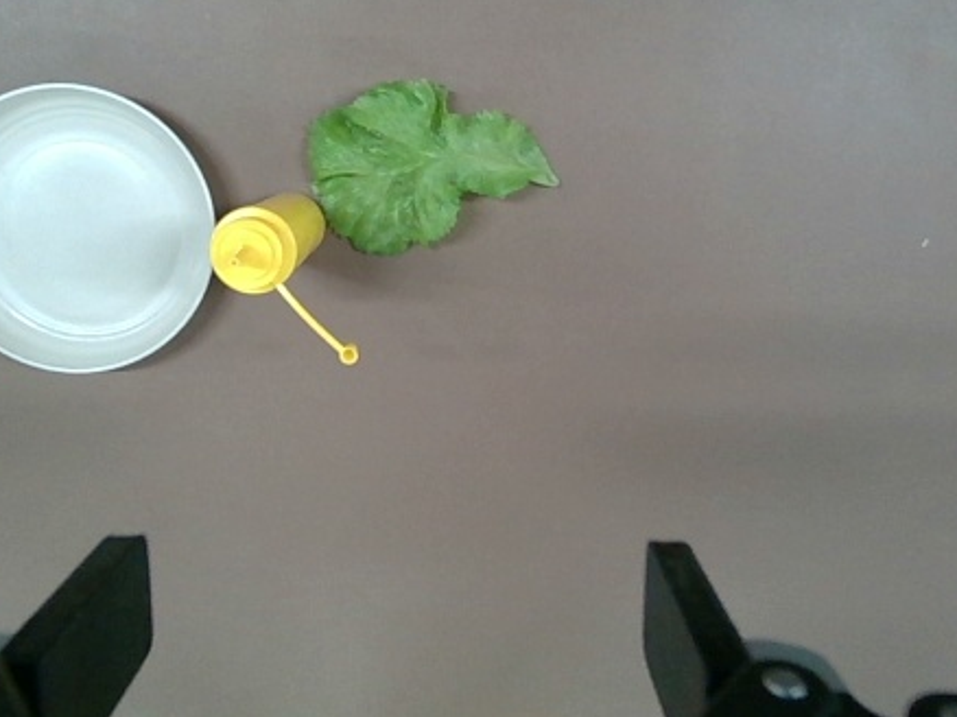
Pointing the fingers straight at the yellow squeeze bottle calls for a shift of 9.3 centimeters to the left and 3.1 centimeters up.
The lateral correction needed for the leaf is to the left.
Projected onto the approach axis, the distance from the fingertips to the leaf comes to 43.2 centimeters.
In the wrist camera image, the vertical offset of the leaf from the gripper's pointing line is 7.4 centimeters up.
Depth-wise, along the approach, the yellow squeeze bottle lies in front of the fingers by 29.3 centimeters.
